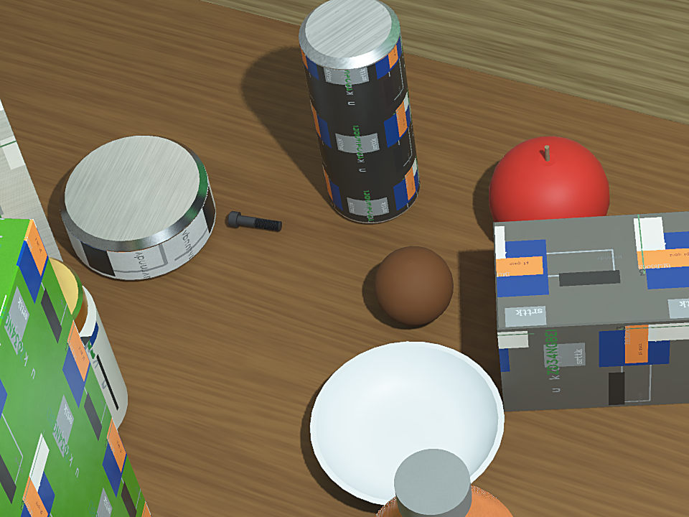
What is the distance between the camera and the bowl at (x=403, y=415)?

94.9cm

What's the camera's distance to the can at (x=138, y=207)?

101.6cm

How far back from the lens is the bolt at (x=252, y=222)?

103.7cm

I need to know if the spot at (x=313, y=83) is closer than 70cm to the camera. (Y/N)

N

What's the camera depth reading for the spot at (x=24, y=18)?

117.2cm

